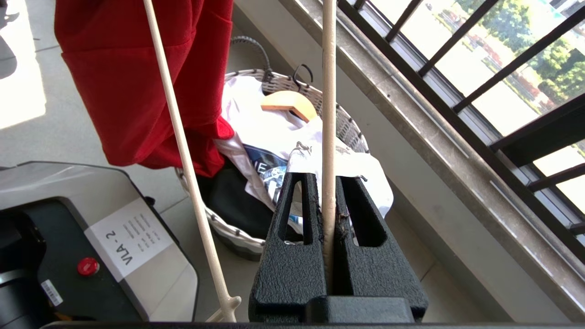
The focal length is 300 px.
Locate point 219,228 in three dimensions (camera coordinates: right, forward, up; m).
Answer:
(-0.121, 0.461, -0.094)

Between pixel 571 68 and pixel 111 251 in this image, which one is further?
pixel 571 68

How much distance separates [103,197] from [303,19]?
68.7 cm

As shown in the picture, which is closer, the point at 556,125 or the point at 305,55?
the point at 556,125

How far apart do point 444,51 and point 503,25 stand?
12.0 cm

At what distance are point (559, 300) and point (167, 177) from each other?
3.344ft

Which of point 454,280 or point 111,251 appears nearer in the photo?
point 111,251

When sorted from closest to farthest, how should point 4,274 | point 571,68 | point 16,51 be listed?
point 4,274, point 571,68, point 16,51

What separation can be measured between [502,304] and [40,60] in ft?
4.95

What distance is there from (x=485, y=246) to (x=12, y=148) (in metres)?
1.24

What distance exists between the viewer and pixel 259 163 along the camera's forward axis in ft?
1.64

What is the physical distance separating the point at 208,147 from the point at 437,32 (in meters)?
0.62

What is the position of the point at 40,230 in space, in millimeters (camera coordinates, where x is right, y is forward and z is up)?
(-405, 458, -97)

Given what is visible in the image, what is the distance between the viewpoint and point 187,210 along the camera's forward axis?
766 mm

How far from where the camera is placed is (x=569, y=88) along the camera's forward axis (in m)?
0.60

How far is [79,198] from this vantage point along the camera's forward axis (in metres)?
0.49

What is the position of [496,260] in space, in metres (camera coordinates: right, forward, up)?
(0.534, 0.783, -0.246)

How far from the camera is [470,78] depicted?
0.71 metres

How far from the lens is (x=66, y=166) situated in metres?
0.51

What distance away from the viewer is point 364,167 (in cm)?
55.3

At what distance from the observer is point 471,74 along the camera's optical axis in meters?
0.70

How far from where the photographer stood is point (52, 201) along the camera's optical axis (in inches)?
18.82

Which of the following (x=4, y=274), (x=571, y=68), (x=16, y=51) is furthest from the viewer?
(x=16, y=51)
